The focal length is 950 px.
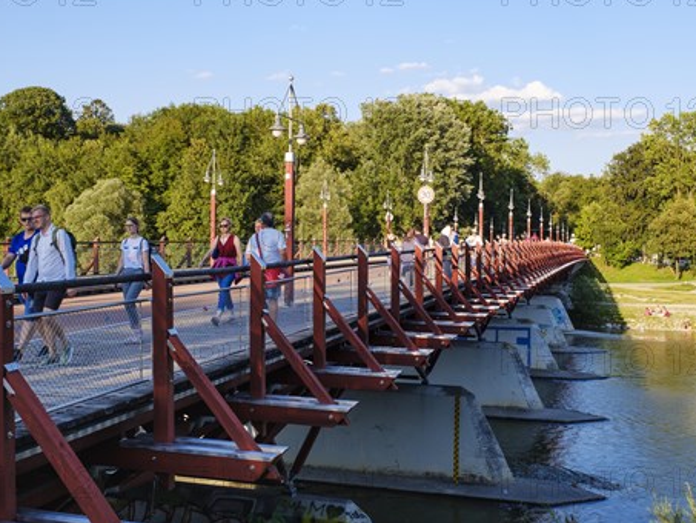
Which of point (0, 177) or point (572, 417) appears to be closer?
point (572, 417)

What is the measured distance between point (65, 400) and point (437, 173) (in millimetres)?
68945

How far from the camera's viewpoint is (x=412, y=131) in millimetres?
73898

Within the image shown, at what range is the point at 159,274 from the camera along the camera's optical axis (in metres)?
7.06

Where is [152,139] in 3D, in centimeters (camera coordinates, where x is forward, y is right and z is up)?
(7293, -1490, 932)

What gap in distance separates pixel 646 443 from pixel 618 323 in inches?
1492

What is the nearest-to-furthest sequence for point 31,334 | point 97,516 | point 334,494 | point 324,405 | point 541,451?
1. point 97,516
2. point 31,334
3. point 324,405
4. point 334,494
5. point 541,451

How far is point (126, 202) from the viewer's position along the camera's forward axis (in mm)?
56456

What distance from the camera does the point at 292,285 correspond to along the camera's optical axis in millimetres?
11892

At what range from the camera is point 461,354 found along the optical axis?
1037 inches

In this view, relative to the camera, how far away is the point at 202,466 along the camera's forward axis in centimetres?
699

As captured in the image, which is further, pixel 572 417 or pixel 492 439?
pixel 572 417

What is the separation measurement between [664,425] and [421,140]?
4902cm

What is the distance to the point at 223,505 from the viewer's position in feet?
35.6

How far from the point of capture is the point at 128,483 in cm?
760

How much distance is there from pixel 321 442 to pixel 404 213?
53617 mm

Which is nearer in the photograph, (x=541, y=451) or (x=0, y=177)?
(x=541, y=451)

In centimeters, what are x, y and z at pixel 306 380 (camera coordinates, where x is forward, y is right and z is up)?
(914, -40, -114)

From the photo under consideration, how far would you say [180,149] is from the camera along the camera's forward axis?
71.0m

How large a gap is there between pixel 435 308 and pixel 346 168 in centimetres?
5783

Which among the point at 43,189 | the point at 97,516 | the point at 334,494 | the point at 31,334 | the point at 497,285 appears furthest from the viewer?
the point at 43,189

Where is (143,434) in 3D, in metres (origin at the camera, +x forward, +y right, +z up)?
(7.35, -1.58, -1.34)

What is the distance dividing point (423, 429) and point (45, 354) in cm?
1209
